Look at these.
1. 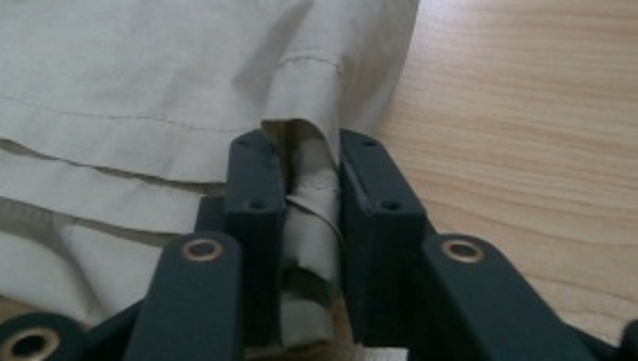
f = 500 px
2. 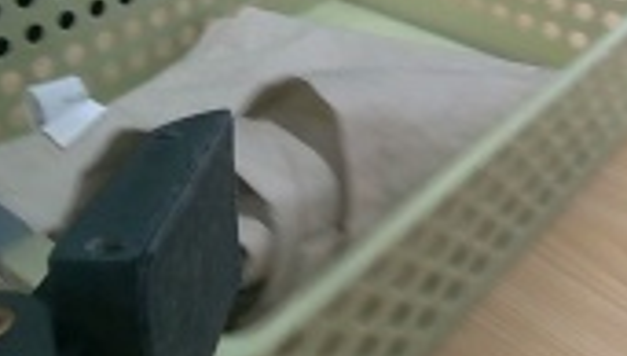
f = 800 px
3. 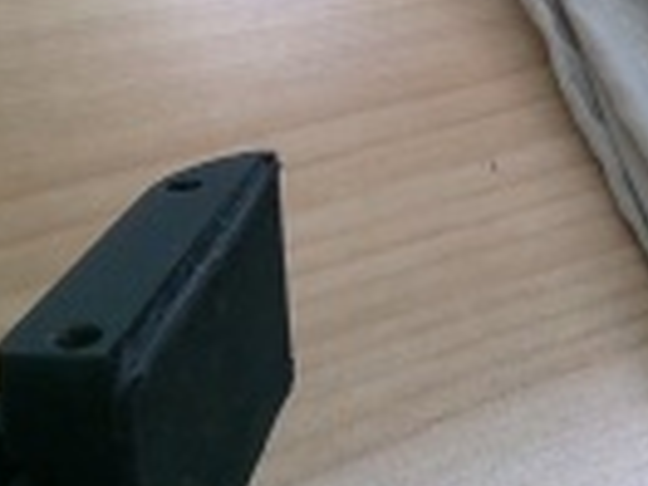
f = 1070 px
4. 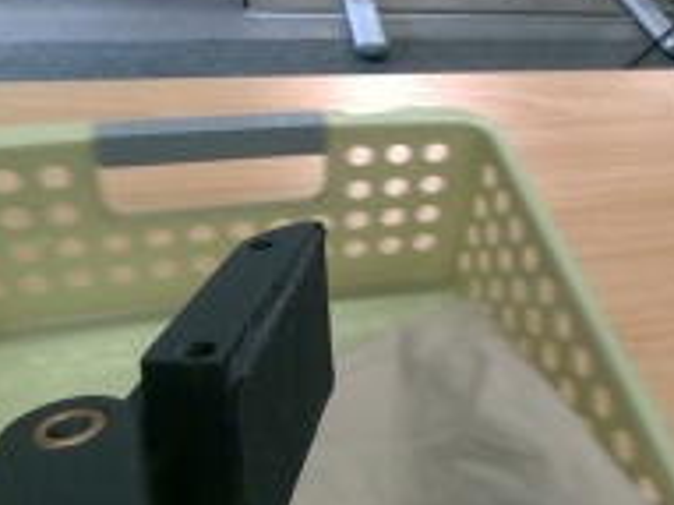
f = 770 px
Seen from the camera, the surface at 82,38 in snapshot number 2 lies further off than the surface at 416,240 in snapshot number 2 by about 13.8 centimeters.
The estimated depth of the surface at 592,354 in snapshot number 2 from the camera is 25.6 centimeters.
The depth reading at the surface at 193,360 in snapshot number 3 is 8.6 centimeters.
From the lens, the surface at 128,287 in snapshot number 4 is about 31.1 centimeters away.
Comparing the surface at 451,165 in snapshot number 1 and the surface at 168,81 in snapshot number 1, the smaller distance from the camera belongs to the surface at 168,81 in snapshot number 1.
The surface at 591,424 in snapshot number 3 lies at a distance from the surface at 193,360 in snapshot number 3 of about 10.3 centimeters.
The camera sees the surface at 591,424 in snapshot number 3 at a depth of 17.2 centimeters.
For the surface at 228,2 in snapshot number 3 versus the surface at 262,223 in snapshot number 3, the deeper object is the surface at 228,2 in snapshot number 3.
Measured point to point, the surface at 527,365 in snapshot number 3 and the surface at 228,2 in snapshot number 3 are 11.7 centimeters apart.
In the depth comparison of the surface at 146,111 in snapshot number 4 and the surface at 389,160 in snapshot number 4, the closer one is the surface at 389,160 in snapshot number 4.
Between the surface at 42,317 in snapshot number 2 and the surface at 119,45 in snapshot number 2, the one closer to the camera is the surface at 42,317 in snapshot number 2.
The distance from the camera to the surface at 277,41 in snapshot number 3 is 24.0 centimeters.
